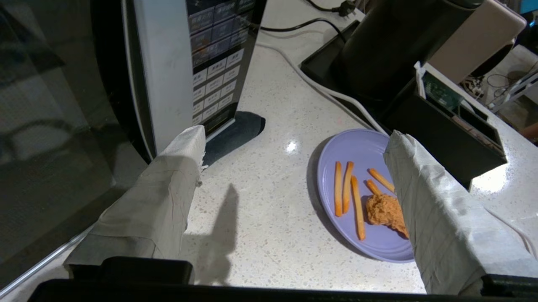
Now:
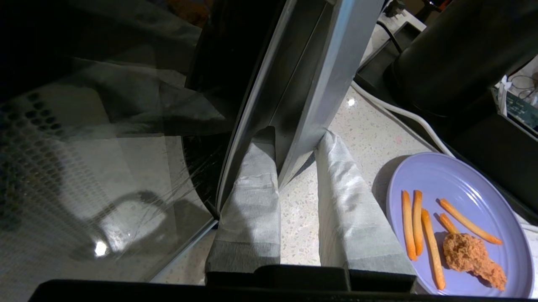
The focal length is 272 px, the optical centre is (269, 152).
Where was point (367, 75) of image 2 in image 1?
[314, 66]
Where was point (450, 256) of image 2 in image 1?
[370, 212]
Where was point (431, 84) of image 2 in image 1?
[364, 71]
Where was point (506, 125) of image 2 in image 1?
[422, 104]
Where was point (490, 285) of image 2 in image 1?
[406, 237]
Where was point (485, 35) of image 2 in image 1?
[397, 27]
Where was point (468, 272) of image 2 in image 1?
[385, 225]
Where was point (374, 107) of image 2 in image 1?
[319, 93]
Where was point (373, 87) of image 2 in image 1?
[320, 76]
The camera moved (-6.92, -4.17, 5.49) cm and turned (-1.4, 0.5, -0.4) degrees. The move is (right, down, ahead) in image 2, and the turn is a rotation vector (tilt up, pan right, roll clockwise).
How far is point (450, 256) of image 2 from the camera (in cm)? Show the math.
In image 1: (370, 212)
Lens distortion: small
Corrected for the turn = (370, 212) rotated by (1.4, -0.5, 0.4) degrees = (366, 206)
Shift in x = 366 - 450 = -84 px
Pixels from centre = 366 - 269 = 97 px
Depth = (focal length · move right - pixels from centre · move ahead) / shift = (272 · (-6.92) - 97 · 5.49) / (-84) = (-1882.24 - 532.53) / (-84) = -2414.77 / (-84) = 28.7 cm
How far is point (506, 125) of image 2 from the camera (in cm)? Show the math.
In image 1: (422, 104)
Lens distortion: small
Corrected for the turn = (422, 104) rotated by (1.4, -0.5, 0.4) degrees = (420, 98)
Shift in x = 420 - 506 = -86 px
Pixels from centre = 420 - 269 = 151 px
Depth = (focal length · move right - pixels from centre · move ahead) / shift = (272 · (-6.92) - 151 · 5.49) / (-86) = (-1882.24 - 828.99) / (-86) = -2711.23 / (-86) = 31.5 cm
